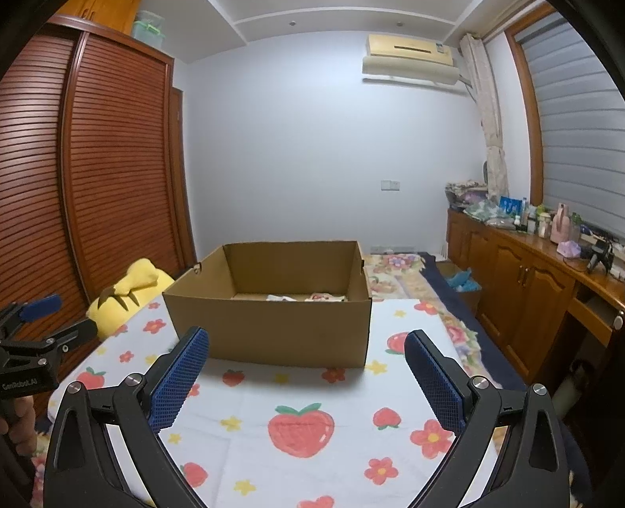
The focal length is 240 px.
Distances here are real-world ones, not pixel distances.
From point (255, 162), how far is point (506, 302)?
2269 millimetres

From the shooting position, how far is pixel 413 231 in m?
2.161

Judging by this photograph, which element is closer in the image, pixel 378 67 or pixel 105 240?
pixel 105 240

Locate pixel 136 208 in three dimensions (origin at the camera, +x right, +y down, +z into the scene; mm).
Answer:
(-849, -224, 940)

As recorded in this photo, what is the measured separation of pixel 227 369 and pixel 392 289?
96.4cm

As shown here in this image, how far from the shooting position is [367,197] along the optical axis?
2101mm

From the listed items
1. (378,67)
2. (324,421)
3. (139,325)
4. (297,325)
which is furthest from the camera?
(378,67)

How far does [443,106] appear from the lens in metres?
1.726

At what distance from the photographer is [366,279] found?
0.333 metres

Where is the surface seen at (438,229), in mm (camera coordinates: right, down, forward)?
(1213, -241, 2120)

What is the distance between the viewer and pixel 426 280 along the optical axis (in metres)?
1.201

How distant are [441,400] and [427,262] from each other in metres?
1.501

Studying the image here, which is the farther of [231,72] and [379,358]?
[231,72]

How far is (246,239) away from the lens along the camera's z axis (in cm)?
233.5

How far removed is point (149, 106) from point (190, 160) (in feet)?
4.186

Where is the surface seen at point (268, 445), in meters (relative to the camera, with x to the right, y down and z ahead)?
(-0.049, 0.218, 0.212)

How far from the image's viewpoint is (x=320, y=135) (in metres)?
1.956

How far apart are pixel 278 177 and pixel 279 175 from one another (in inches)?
0.91

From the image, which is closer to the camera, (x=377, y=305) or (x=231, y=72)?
(x=377, y=305)

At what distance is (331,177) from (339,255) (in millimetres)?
1707

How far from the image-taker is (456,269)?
1.811 metres

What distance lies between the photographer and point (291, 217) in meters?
2.226

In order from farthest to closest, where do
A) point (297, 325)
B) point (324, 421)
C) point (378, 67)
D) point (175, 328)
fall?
point (378, 67), point (175, 328), point (297, 325), point (324, 421)
